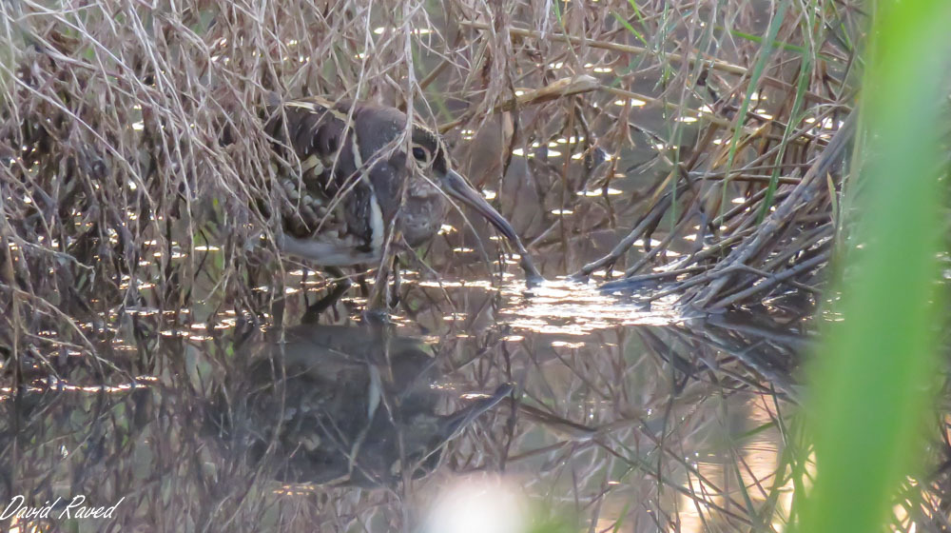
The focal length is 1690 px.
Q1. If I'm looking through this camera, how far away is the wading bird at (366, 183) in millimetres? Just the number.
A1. 664

